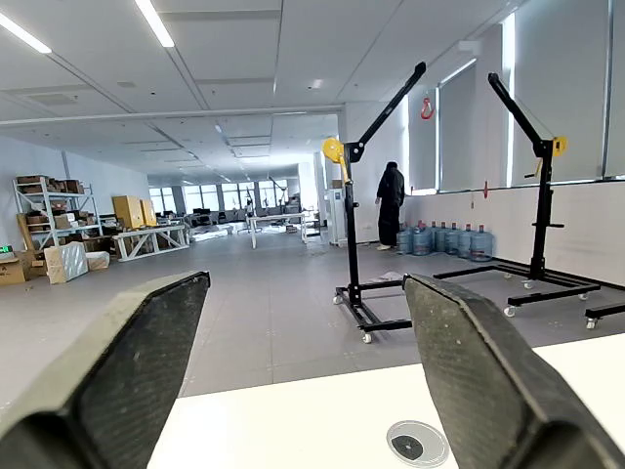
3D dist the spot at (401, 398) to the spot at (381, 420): 1.9 inches.
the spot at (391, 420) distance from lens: 13.0 inches.
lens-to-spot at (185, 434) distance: 13.3 inches.
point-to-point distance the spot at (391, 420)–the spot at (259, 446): 5.7 inches.
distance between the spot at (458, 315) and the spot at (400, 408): 13.1 inches.
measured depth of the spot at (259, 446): 12.3 inches.
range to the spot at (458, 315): 2.7 inches.
